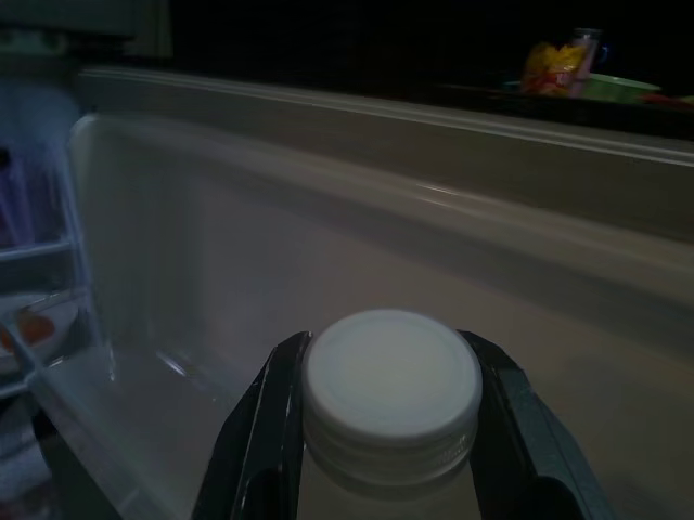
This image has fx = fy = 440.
Prompt: If you stretched a string from the point at column 380, row 458 straight to the point at column 324, row 427, how long would it be?
Response: 0.4 inches

Prompt: Estimate depth: the white cap located at column 390, row 375.
(1) 3.3 inches
(2) 2.2 inches
Response: (1) 3.3 inches

Prompt: Need to know if the point at column 324, row 427 is further from the camera than the point at column 452, row 147.
(1) No
(2) Yes
Response: (1) No

Prompt: For the point at column 380, row 458 and the point at column 320, row 127, which is farther from the camera?
(1) the point at column 320, row 127
(2) the point at column 380, row 458
Response: (1) the point at column 320, row 127

Prompt: Depth of the point at column 500, row 152 from the viewer?
(1) 2.5 inches
(2) 5.6 inches
(3) 1.2 inches
Response: (2) 5.6 inches

Prompt: Quick sanity check: the point at column 293, row 433 more than 7 inches out from the camera?
(1) Yes
(2) No
Response: (2) No

Prompt: the depth at the point at column 543, row 256?
(1) 5.5 inches
(2) 7.9 inches
Response: (1) 5.5 inches

Prompt: Compute the norm of the vector from the white cap located at column 390, row 375 to the point at column 543, row 256.
(1) 7.0 inches
(2) 4.8 inches
(3) 3.2 inches
Response: (3) 3.2 inches

